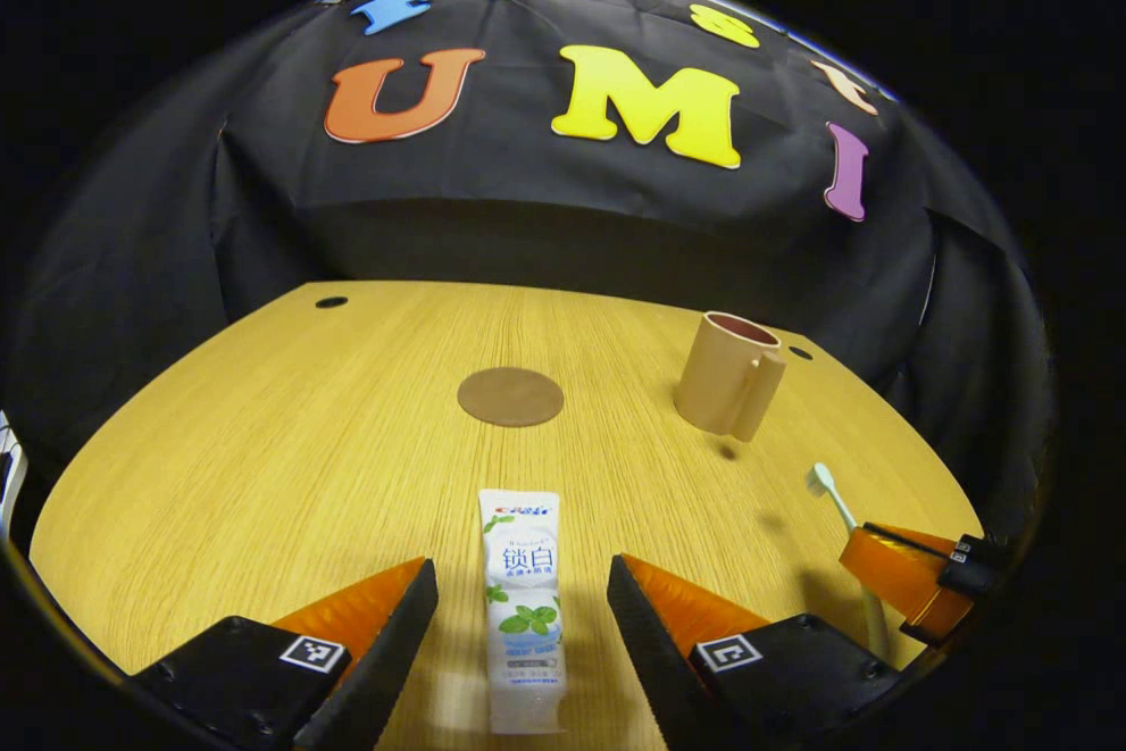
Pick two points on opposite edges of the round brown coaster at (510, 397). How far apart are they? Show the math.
Actual size ≈ 9.3 cm
Edges: (457, 397), (564, 397)
Apparent size = 564 − 457 = 107 px
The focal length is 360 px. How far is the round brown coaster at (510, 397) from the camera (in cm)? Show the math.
Distance = focal length × actual size / apparent size = 360 × 9.3 / 107 = 31.3 cm
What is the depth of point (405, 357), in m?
0.36
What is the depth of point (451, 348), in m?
0.39
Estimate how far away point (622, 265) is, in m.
0.56
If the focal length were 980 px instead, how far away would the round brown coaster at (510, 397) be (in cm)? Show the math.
Distance = focal length × actual size / apparent size = 980 × 9.3 / 107 = 85.2 cm
